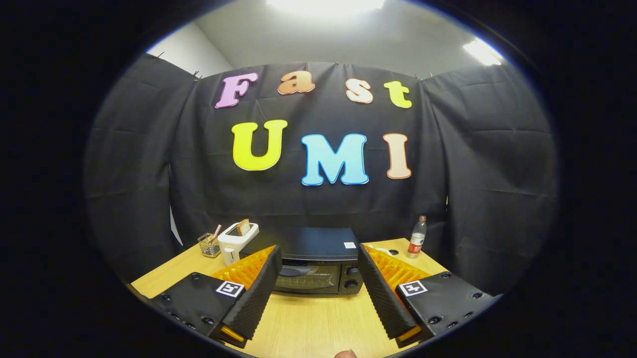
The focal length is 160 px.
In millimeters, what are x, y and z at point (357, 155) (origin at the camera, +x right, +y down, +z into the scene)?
(185, -184, 855)

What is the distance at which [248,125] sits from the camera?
81.4 cm

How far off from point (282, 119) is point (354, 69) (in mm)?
720

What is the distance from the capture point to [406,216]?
88.9 centimetres

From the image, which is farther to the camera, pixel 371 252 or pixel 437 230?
pixel 437 230

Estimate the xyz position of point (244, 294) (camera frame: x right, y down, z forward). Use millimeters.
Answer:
(-43, 67, 61)

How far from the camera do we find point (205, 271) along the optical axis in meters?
0.40

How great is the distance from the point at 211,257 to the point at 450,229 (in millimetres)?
1229

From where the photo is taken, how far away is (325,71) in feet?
2.88

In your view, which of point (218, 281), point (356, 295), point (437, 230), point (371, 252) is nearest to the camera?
point (218, 281)

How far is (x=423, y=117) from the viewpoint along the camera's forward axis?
2.866ft

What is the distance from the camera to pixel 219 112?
0.81m

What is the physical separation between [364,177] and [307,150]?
0.34 metres

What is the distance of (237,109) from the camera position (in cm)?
82.0

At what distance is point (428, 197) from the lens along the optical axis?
2.761 feet

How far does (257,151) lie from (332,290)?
808 mm

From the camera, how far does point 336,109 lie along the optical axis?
0.86 metres

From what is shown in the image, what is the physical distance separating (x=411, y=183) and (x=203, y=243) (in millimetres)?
1168

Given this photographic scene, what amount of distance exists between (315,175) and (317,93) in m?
0.59

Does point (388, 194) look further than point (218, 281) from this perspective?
Yes

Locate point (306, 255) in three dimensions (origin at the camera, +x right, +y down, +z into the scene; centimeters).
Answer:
(-4.0, 19.5, 36.0)

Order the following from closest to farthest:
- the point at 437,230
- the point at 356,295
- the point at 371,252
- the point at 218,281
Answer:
the point at 218,281
the point at 371,252
the point at 356,295
the point at 437,230
